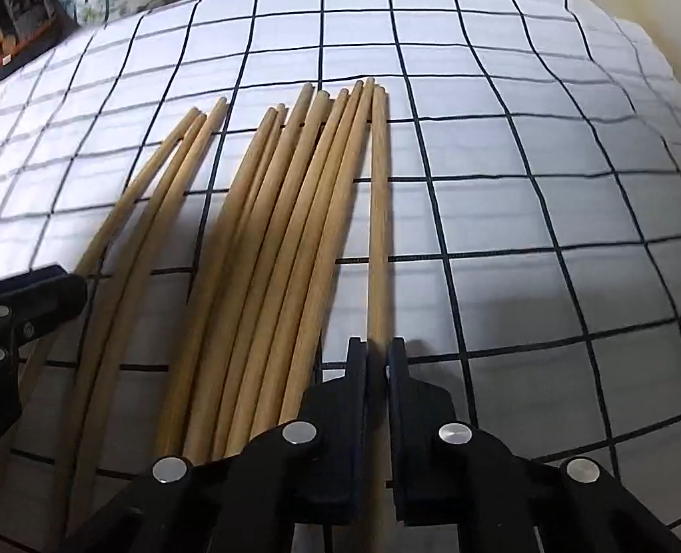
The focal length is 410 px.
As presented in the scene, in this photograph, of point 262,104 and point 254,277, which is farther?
point 262,104

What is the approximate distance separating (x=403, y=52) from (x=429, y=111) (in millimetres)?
61

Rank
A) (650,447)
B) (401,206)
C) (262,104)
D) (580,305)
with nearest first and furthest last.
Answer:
(650,447) < (580,305) < (401,206) < (262,104)

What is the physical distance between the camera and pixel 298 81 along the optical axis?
0.208m

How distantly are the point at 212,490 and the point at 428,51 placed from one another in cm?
24.5

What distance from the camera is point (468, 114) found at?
0.609ft

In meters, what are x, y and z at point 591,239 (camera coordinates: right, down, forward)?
(0.103, -0.015, 0.146)

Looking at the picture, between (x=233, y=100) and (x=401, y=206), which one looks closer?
(x=401, y=206)

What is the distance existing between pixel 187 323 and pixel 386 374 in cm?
7.1

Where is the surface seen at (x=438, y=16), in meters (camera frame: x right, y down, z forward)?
(0.064, -0.176, 0.232)

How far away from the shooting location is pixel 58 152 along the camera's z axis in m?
0.196

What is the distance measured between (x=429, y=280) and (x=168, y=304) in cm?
9.6

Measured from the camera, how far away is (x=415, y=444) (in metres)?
0.078

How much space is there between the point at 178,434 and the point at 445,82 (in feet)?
0.684

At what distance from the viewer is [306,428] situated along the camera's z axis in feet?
0.262

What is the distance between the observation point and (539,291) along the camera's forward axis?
0.452 ft

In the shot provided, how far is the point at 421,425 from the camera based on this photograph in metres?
0.084

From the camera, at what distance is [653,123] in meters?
0.182

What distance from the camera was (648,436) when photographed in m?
0.105

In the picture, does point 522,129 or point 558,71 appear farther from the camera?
point 558,71

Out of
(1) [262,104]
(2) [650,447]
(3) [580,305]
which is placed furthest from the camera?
(1) [262,104]

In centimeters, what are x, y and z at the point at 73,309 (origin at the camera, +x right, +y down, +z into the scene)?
(-10.4, 1.4, 13.5)

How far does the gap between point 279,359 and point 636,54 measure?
1.058ft
